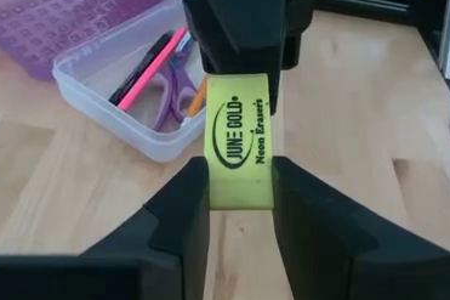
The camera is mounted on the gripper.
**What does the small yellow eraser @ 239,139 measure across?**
1.9 centimeters

